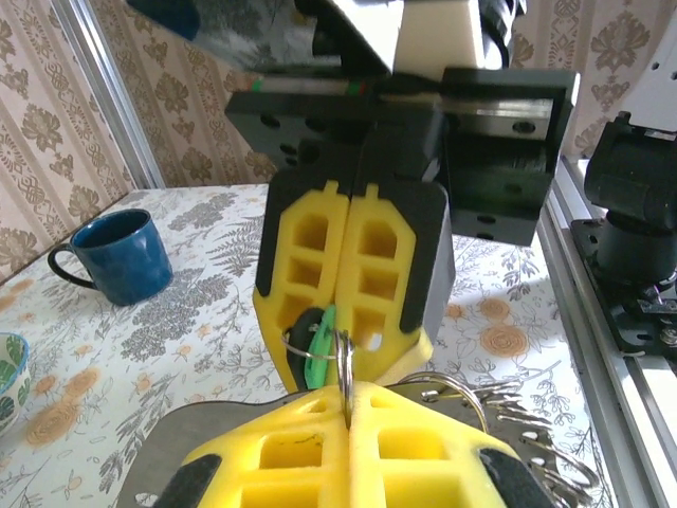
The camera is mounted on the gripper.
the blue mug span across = 0.117 m
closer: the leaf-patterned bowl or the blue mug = The leaf-patterned bowl
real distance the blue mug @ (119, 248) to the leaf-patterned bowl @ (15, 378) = 0.154 m
